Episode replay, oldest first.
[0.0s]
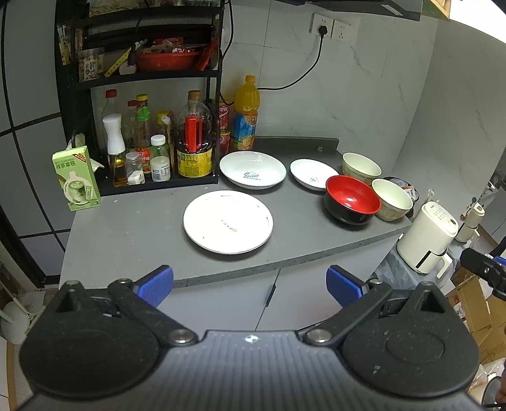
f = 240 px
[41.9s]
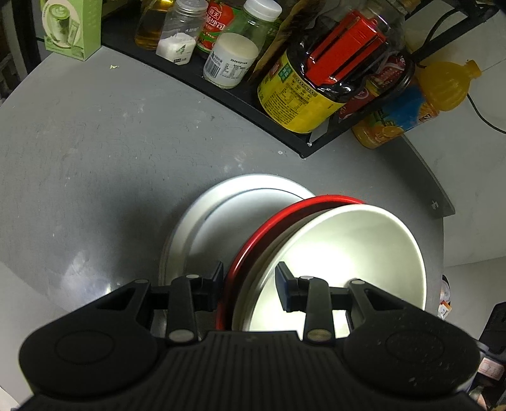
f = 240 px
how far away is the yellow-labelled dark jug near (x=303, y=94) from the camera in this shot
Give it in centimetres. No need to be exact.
22

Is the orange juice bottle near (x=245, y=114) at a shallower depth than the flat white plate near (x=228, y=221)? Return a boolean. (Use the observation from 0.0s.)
false

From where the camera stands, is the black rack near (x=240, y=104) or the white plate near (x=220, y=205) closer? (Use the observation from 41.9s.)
white plate

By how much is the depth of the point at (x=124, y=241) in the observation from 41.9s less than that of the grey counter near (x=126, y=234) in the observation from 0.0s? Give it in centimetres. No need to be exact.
27

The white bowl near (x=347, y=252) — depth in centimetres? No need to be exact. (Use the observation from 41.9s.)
18

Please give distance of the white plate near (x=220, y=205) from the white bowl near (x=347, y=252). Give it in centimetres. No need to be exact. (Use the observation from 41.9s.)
11

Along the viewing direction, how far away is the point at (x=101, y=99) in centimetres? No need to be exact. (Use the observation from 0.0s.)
54

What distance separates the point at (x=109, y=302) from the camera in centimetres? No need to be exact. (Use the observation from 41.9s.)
7

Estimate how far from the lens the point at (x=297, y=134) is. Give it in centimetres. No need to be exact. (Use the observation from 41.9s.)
28

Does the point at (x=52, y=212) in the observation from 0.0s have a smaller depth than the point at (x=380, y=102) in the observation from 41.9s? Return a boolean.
false

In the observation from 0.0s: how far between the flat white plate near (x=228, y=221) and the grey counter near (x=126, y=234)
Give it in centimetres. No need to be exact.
24

